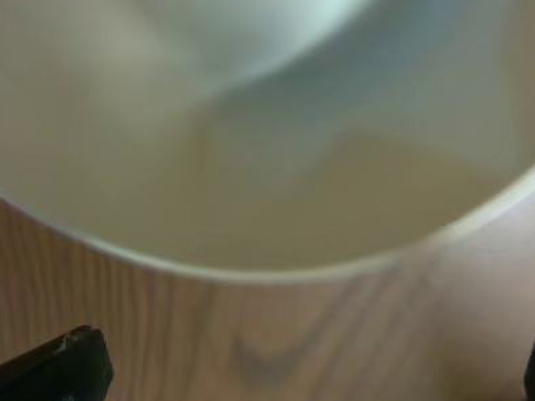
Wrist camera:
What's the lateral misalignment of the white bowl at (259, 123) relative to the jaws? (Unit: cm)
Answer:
Roughly 1.9 cm to the left for the white bowl at (259, 123).
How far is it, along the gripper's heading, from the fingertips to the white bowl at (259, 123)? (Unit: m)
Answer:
0.087 m more.
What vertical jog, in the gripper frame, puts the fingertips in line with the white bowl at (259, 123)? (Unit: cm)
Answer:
In gripper coordinates, the vertical correction needed to align with the white bowl at (259, 123) is 3.3 cm up.
